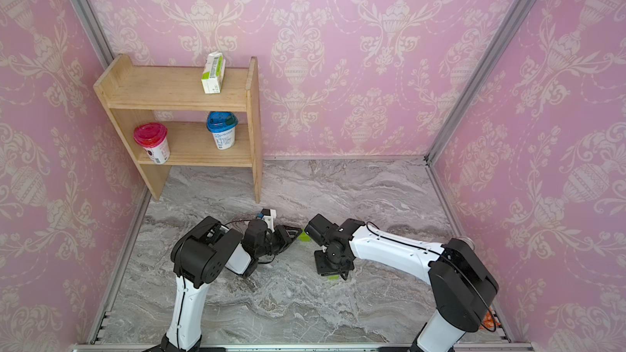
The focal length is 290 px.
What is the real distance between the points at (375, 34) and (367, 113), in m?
0.295
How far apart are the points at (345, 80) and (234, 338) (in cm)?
87.5
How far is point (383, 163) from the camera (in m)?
1.218
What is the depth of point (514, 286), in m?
0.835
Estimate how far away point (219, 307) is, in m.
0.847
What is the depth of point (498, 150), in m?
0.900
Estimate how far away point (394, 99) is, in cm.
104.5
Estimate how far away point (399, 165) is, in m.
1.211
